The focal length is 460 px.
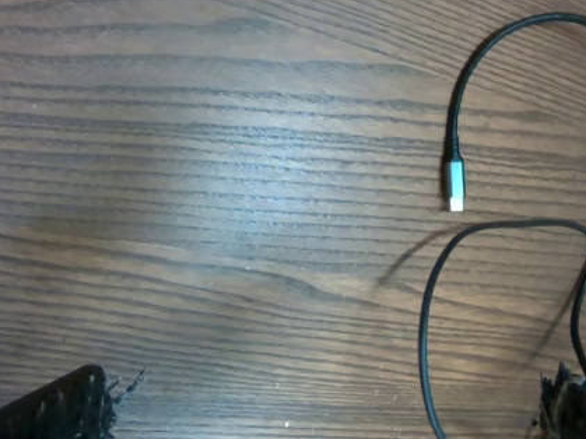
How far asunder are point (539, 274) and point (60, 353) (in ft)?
0.897

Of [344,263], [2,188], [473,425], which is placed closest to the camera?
[2,188]

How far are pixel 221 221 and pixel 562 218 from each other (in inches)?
8.61

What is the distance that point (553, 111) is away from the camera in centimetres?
27.7

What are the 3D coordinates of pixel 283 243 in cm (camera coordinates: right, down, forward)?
(-0.5, 1.3, 23.7)

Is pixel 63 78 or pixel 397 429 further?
pixel 397 429

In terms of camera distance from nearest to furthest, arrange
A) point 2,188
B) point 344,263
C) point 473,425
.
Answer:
point 2,188
point 344,263
point 473,425

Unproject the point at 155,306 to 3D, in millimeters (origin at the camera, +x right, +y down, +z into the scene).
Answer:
(-65, 42, 222)

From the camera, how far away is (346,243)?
0.805 ft

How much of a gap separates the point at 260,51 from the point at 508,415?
0.266 meters

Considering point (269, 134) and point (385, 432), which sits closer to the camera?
point (269, 134)

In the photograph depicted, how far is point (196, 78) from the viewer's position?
0.223 metres

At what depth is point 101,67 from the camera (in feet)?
0.699

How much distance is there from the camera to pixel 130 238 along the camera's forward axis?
0.219 m

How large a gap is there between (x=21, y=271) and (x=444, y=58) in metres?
0.240

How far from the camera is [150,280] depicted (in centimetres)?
22.2

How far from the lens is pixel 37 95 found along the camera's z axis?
0.680 feet

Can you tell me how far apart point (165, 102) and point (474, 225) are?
0.184m

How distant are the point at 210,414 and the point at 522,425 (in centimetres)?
20.2

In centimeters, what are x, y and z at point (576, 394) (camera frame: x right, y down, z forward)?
(5.5, 3.4, 8.1)

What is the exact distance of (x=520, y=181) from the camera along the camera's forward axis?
27.3cm

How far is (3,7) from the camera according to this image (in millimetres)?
203

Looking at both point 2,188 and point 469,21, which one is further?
point 469,21
